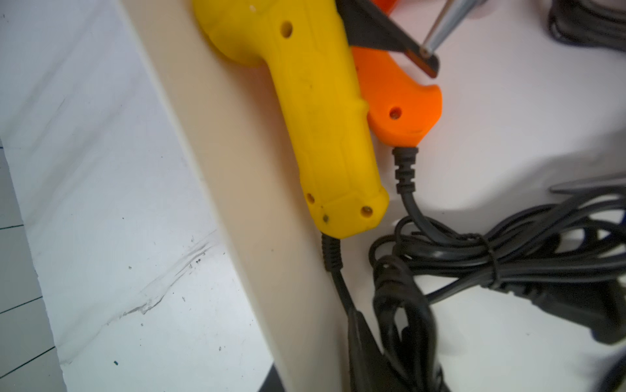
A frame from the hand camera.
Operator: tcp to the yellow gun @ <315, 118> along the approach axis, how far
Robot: About 1.8 centimeters along the axis.
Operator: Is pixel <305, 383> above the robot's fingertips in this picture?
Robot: No.
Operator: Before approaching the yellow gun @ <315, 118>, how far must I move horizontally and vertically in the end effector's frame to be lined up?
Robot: Shift 0.2 centimeters to the left and 7.6 centimeters up.
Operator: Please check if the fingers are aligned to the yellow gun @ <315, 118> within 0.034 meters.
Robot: No
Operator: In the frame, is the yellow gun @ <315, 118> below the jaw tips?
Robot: No.
